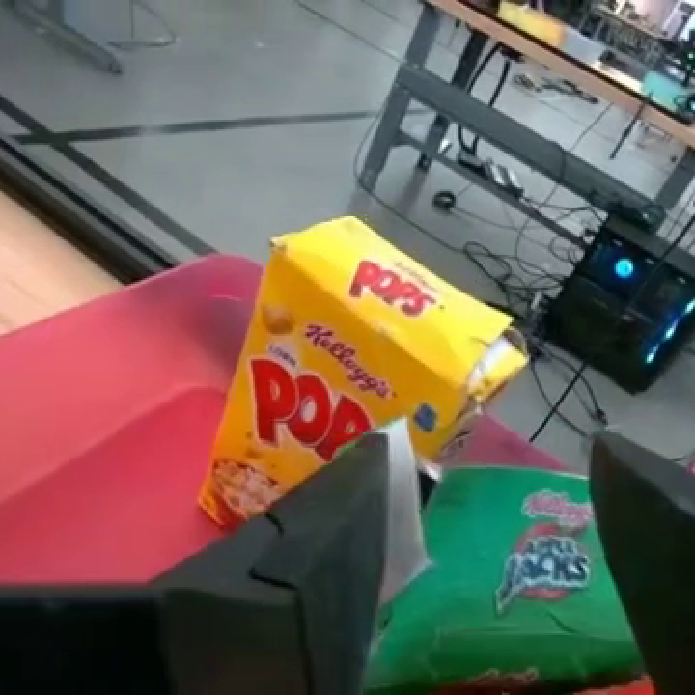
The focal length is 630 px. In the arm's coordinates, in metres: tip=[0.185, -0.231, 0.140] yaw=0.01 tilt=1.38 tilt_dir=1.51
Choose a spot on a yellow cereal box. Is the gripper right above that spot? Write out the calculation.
Yellow cereal box: at (338, 377)
Spot straight below the gripper: below the picture
Gap right in the picture ≈ -0.023 m
Gap up in the picture ≈ 0.067 m
Picture right, in the arm's axes = (cos(yaw), sin(yaw)) = (cos(0.01), sin(0.01)) = (1.000, 0.010)
Picture up, in the arm's axes = (-sin(yaw), cos(yaw)) = (-0.010, 1.000)
Move = gap right × picture right + gap up × picture up = -0.023 × (1.000, 0.010) + 0.067 × (-0.010, 1.000) = (-0.024, 0.067) m
Target = tip + move = (0.185, -0.231) + (-0.024, 0.067) = (0.161, -0.164) m
Length of the move = √((-0.024)² + 0.067²) = 0.071 m
Lined up (within 0.02 m)? 0.071 ≥ 0.02, so no
